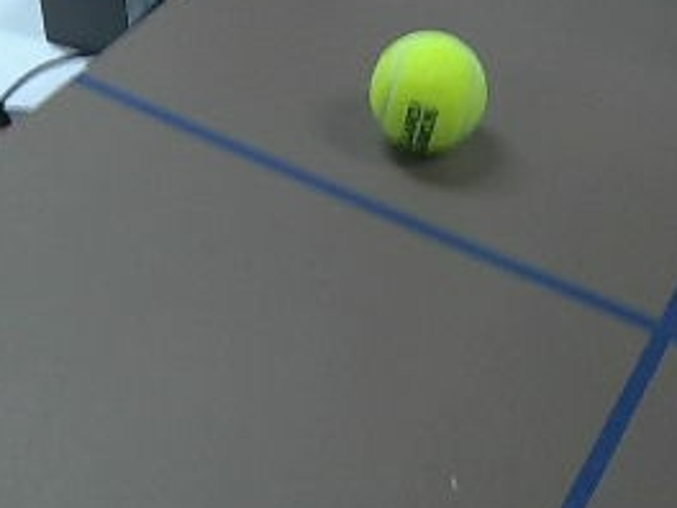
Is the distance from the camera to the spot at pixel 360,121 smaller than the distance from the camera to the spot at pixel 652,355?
no
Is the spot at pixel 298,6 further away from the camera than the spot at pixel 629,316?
yes
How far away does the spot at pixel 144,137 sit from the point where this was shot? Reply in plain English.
It's roughly 72.4 cm from the lens.
